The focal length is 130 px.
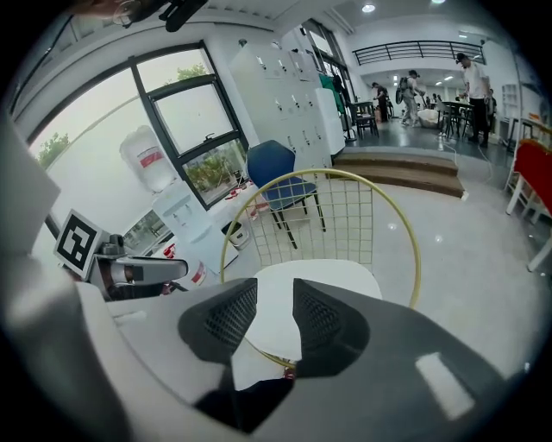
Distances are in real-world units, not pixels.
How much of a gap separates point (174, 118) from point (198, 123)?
0.921 feet

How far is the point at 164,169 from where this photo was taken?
0.72 m

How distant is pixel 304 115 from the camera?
1256mm

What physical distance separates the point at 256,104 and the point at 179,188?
112.4 cm

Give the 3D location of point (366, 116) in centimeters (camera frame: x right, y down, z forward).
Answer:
(166.1, -185.9, 173.4)

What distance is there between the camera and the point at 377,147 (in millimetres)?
1530

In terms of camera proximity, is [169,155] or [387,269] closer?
[387,269]

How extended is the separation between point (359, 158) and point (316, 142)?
68.4cm

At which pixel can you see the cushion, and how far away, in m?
(332, 274), 0.358 m

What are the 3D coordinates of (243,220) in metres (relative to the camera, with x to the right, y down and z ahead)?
(-0.333, 0.030, 1.309)

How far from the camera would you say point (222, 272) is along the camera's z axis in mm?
390

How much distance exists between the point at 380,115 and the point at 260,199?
17.145 feet

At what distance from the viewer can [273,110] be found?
103.2 cm

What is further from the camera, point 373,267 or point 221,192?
point 221,192

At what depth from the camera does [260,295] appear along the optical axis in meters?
0.38

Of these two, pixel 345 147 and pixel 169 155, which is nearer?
pixel 169 155

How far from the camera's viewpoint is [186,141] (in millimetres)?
1156

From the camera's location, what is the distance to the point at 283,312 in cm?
32.0

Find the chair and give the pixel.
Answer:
(407, 232)
